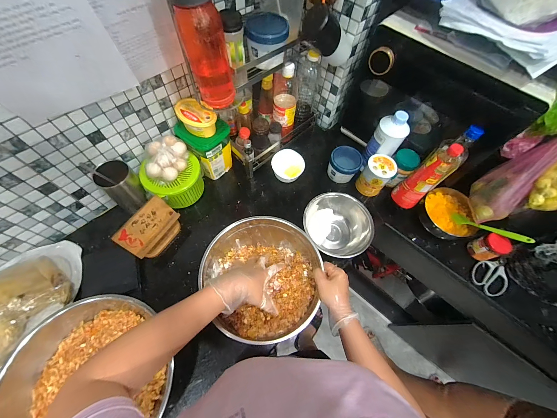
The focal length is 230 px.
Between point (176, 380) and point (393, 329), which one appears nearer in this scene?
point (176, 380)

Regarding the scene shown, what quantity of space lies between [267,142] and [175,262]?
0.453 m

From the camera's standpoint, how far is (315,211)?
2.334 ft

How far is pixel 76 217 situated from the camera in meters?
0.649

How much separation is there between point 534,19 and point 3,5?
890mm

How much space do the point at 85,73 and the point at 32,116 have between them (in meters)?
0.132

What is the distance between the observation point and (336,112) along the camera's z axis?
2.848ft

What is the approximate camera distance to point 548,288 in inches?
24.66

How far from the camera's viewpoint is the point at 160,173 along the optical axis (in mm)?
610

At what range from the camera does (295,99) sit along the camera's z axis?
28.01 inches

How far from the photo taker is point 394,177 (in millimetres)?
752

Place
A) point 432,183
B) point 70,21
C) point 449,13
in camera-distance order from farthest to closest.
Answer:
point 432,183 → point 449,13 → point 70,21

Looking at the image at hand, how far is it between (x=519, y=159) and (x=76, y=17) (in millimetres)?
939

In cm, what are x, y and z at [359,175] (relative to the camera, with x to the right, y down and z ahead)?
(26.9, -10.9, 77.4)

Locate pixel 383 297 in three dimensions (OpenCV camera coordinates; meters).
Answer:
(0.621, 0.525, 1.388)

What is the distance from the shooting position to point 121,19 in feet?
1.350

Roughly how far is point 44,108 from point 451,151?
0.855m

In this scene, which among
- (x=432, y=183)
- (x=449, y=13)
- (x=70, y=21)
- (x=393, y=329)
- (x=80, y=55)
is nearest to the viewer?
(x=70, y=21)

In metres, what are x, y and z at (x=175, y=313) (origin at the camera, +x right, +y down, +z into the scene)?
(-0.154, 0.155, 0.349)

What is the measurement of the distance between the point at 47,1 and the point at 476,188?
0.951 meters

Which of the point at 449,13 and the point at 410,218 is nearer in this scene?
the point at 449,13

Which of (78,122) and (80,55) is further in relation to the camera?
(78,122)

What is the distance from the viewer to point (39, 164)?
504 mm
